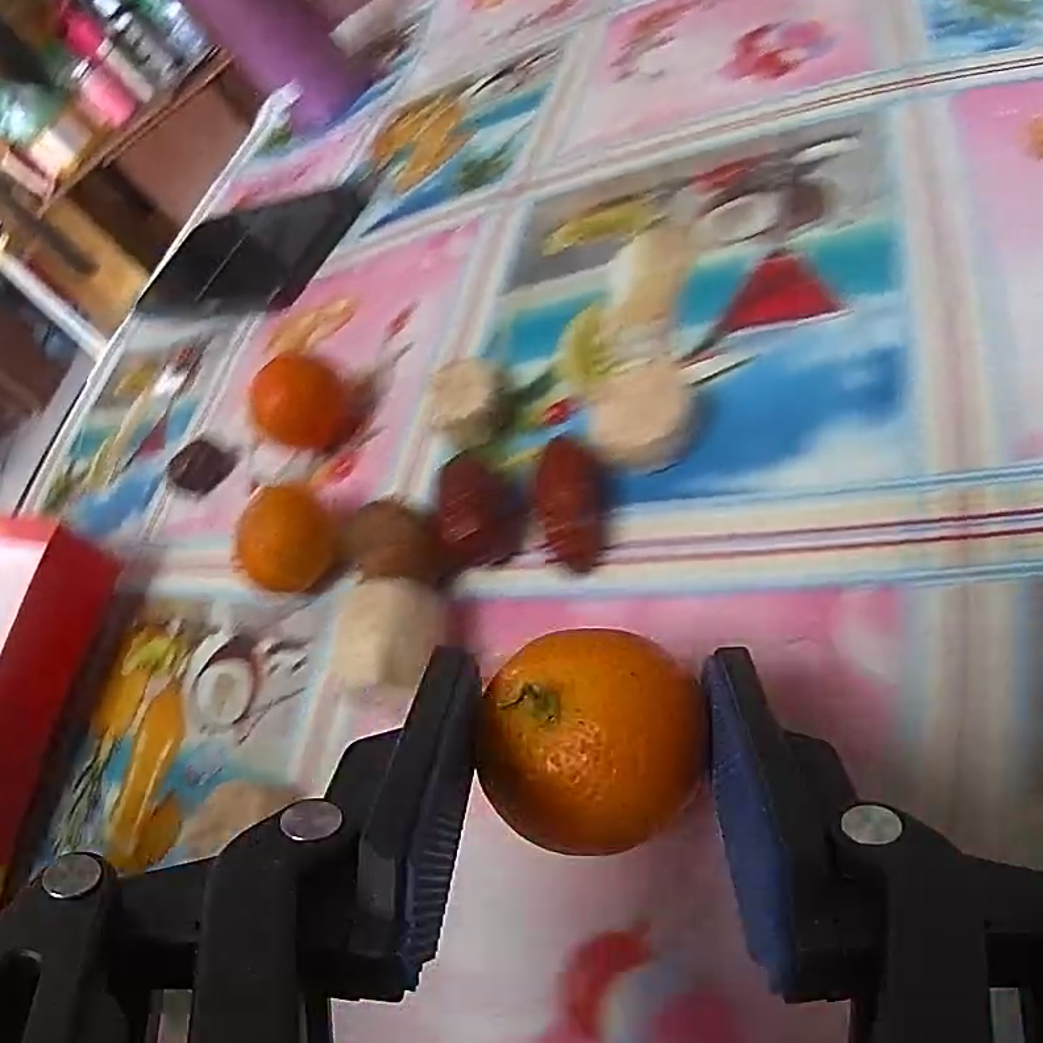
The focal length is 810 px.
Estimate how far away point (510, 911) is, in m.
0.136
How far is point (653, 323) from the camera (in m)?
0.210
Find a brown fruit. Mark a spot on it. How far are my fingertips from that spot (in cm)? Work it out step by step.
Where the fingertips would meet: pixel (587, 683), depth ≈ 12.9 cm
Brown fruit: pixel (569, 499), depth ≈ 17.4 cm
Forward = object depth − fingertip depth = 17.4 − 12.9 = 4.5 cm
Right of the fingertips ≈ -0.4 cm
Down from the fingertips ≈ -2.8 cm
Total distance = √(forward² + right² + down²) = √(4.5² + (-0.4)² + (-2.8)²) = 5.3 cm
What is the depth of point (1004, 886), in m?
0.068
